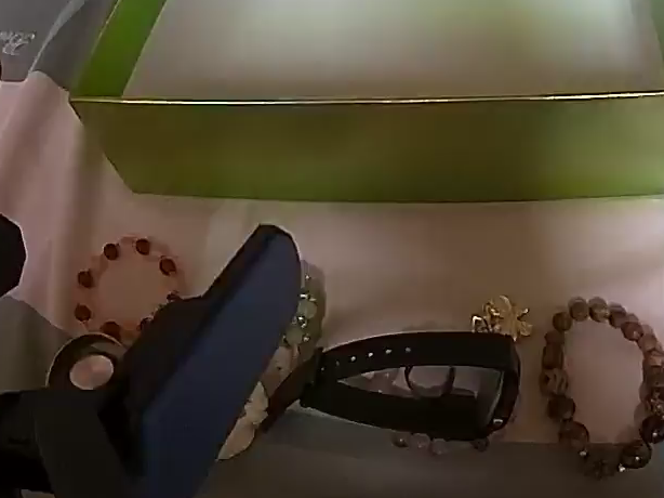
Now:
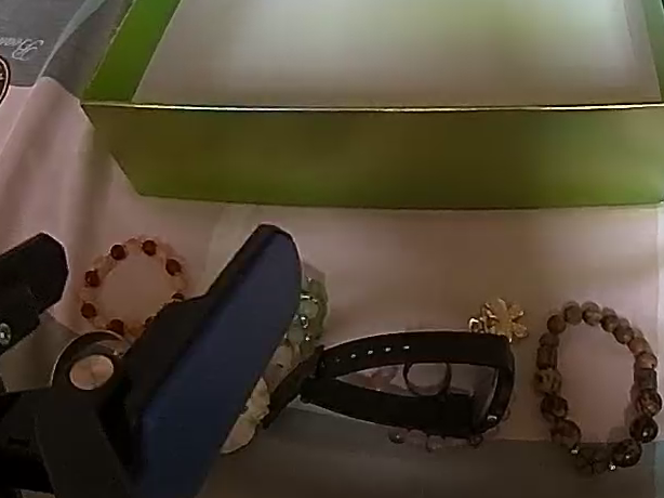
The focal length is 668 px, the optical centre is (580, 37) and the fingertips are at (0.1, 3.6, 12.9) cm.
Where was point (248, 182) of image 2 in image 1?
[244, 178]
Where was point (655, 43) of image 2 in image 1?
[661, 29]
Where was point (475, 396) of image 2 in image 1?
[480, 397]
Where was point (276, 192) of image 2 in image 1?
[273, 187]
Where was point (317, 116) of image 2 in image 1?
[315, 108]
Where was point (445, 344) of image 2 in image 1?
[447, 345]
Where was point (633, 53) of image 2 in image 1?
[638, 39]
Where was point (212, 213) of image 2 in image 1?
[207, 210]
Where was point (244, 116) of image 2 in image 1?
[239, 110]
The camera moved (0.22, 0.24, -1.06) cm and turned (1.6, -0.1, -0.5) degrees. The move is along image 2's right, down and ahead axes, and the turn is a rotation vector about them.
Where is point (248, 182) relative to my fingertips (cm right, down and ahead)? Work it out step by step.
In image 1: (244, 178)
Lens distortion: too large to triangulate
Estimated depth ≈ 27.8 cm
Right of the camera ≈ -15.4 cm
Down from the camera ≈ 6.7 cm
From the fingertips = (right, down, depth) - fingertips = (-15.4, 6.7, 27.8) - (0.1, 3.6, 12.9) = (-15.5, 3.1, 14.9) cm
Is that point where the fingertips would close? no
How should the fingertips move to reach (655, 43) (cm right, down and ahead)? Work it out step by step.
In image 1: (661, 29)
Lens distortion: small
Corrected for the turn = (661, 29) rotated by (-1.6, 0.1, 0.5) degrees = (662, 48)
Disparity in x = 662 - 655 = 7 px, too small to triangulate
Estimated depth ≈ 32.5 cm
Right of the camera = (x - centre x) × depth / focal length = (655 - 580) × 32.5 / 668 = 3.6 cm
Down from the camera = (y - centre y) × depth / focal length = (43 - 37) × 32.5 / 668 = 0.3 cm
From the fingertips = (right, down, depth) - fingertips = (3.6, 0.3, 32.5) - (0.1, 3.6, 12.9) = (3.5, -3.3, 19.6) cm
Is that point where the fingertips would close? no
